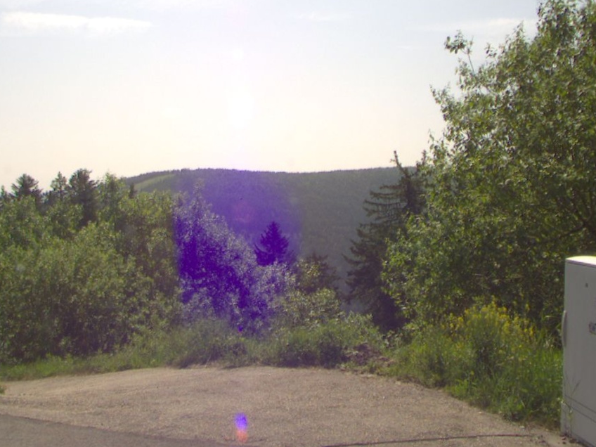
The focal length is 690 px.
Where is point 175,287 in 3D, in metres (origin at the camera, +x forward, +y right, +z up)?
(17.45, -3.15, -1.59)

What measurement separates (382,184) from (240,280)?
145 feet

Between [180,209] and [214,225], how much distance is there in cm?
107

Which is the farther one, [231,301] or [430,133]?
[231,301]

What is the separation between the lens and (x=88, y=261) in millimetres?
17037

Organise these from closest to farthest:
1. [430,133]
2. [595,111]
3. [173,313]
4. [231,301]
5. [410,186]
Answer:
[595,111] → [430,133] → [173,313] → [231,301] → [410,186]

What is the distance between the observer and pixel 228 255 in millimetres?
19569

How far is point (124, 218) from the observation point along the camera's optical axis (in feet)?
60.4

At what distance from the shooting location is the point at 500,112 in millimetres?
11434

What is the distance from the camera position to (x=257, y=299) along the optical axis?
19010 mm

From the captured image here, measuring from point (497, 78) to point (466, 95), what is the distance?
1.35 m

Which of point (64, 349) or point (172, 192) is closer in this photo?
point (64, 349)

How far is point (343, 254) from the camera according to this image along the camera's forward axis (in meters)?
58.6

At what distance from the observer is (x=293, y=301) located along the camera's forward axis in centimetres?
2231

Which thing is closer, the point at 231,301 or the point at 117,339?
the point at 117,339

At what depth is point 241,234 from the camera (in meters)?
20.6

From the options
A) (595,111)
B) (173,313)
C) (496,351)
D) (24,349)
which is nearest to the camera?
(496,351)

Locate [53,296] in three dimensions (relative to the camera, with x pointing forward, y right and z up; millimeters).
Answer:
(16041, -5856, -1668)

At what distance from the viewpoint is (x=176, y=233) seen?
61.1 ft

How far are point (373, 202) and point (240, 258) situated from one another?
141 ft

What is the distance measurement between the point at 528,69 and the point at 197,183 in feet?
38.3

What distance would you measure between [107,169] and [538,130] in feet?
39.5

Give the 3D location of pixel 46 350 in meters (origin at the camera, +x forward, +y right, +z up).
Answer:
(14.25, -5.35, -2.60)
